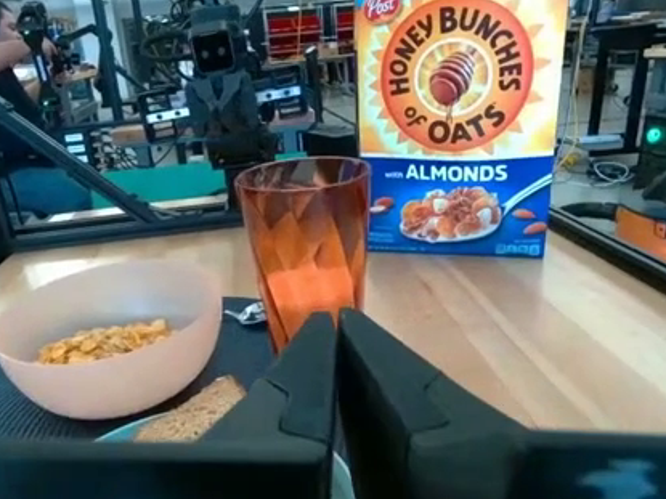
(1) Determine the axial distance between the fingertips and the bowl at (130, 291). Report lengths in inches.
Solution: That'd be 13.5 in.
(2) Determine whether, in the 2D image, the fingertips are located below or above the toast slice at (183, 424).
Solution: In the 2D image, the fingertips are above the toast slice at (183, 424).
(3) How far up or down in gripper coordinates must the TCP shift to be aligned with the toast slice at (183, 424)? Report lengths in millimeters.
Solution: Move 153 mm down.
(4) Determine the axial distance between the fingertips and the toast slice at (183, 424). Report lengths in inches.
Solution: That'd be 6.4 in.
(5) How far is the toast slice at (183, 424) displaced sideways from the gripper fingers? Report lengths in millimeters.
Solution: I'd say 64 mm to the left.
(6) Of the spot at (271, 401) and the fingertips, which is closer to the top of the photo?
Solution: The fingertips are closer to the top edge than the spot at (271, 401).
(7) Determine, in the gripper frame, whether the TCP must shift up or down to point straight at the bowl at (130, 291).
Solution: It's down.
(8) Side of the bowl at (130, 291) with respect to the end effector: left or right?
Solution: For the bowl at (130, 291), it's left.
